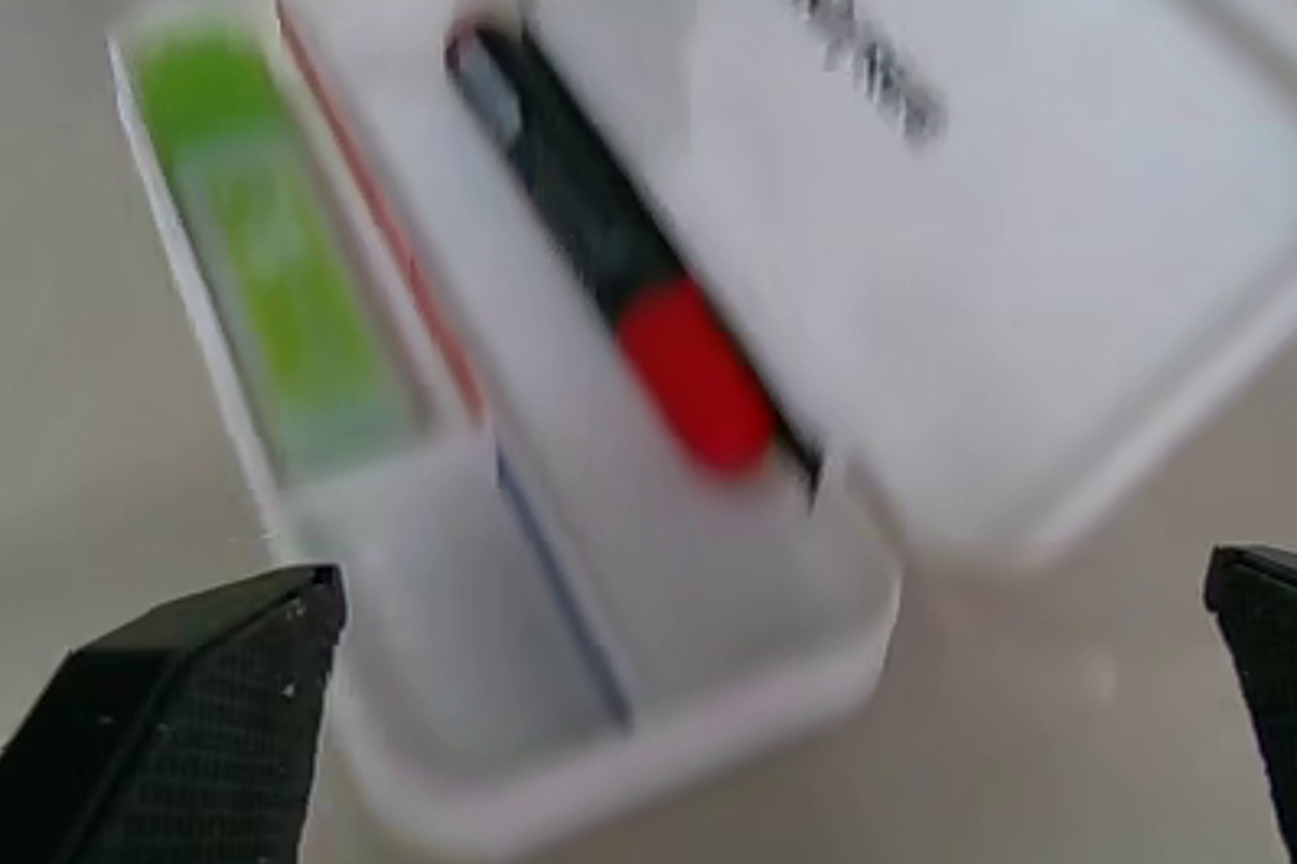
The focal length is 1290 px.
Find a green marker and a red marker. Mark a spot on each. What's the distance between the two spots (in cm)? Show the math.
Green marker: pixel (330, 399), depth ~ 22.9 cm
Red marker: pixel (685, 360), depth ~ 22.3 cm
Difference in the image plane ~ 6.3 cm
Depth difference = 22.9 - 22.3 = 0.6 cm
Distance = sqrt(difference in the image plane**2 + depth difference**2) = sqrt(6.3**2 + 0.6**2) = 6.3 cm
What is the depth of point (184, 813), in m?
0.071
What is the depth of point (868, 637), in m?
0.201
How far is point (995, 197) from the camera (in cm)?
19.7
